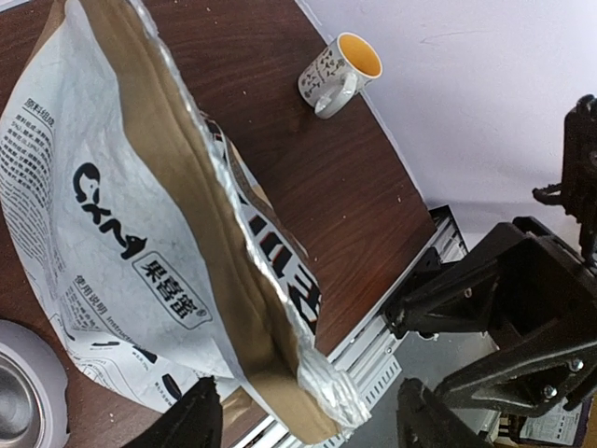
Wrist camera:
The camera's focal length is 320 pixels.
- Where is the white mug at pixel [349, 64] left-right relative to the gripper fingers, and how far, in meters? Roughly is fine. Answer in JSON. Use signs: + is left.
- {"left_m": -0.05}
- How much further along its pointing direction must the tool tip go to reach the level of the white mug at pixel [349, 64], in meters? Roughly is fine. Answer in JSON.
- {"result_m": 0.40}
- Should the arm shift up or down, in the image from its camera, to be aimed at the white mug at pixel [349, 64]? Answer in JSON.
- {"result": "up"}
